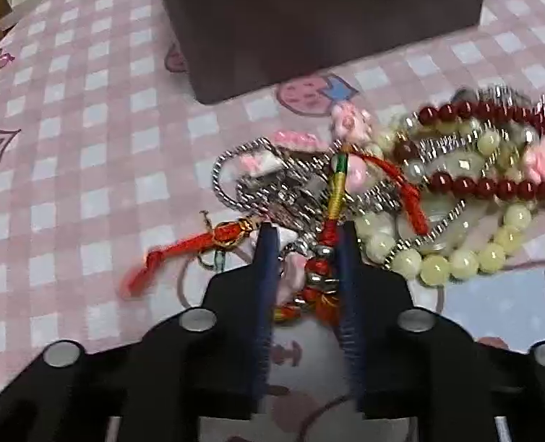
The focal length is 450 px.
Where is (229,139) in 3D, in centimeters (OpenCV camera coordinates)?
(-1.7, -3.1, 16.8)

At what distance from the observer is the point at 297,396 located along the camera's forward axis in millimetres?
121

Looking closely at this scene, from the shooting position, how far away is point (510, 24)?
0.589 ft

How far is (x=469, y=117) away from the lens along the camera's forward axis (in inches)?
5.70

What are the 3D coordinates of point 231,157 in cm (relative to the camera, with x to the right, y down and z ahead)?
(-1.5, -2.3, 16.4)

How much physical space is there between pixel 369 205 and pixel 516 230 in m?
0.049

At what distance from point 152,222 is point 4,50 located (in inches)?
6.82

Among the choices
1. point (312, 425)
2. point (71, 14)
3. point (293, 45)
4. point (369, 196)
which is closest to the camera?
point (312, 425)

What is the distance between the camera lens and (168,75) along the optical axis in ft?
0.628

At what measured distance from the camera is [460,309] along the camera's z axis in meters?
0.125

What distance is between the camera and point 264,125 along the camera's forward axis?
0.557 ft

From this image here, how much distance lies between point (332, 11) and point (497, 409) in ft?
0.474

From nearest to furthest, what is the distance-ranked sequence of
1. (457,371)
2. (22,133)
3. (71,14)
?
(457,371) < (22,133) < (71,14)

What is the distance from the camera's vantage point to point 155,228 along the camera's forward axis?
6.04 inches

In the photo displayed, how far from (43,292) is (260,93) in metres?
0.117

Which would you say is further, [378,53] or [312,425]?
[378,53]

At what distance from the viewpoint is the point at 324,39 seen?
0.166 meters

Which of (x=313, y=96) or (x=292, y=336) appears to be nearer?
(x=292, y=336)

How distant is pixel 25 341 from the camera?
0.137 meters

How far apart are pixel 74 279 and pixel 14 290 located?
2.8cm

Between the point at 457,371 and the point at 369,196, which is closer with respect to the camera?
the point at 457,371

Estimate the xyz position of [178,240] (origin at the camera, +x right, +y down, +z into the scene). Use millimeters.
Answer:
(-32, 7, 150)
